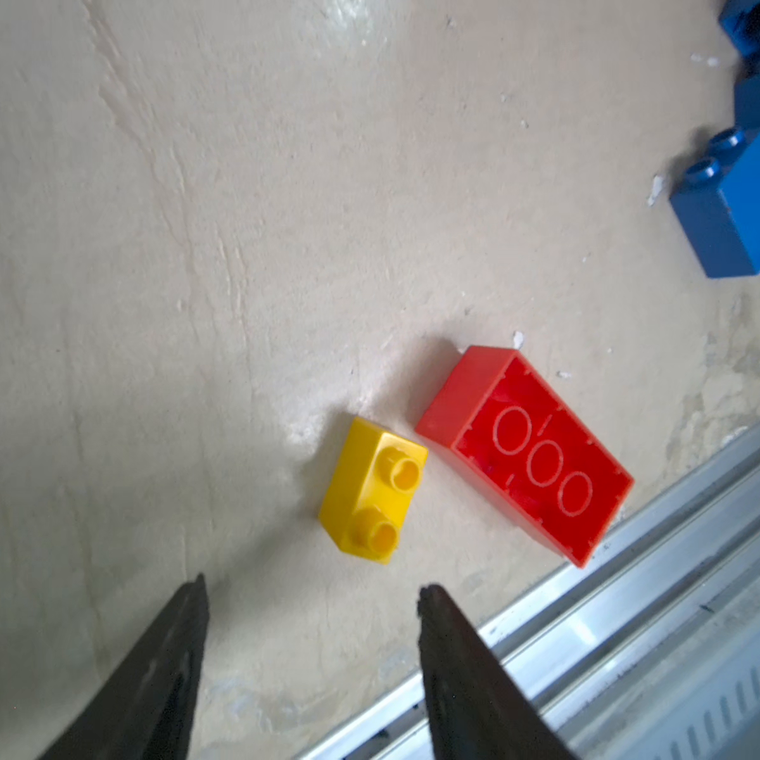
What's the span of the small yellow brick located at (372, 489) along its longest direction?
3.2 centimeters

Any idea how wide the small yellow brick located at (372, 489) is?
2.2 centimeters

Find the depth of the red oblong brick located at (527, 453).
12.1 centimeters

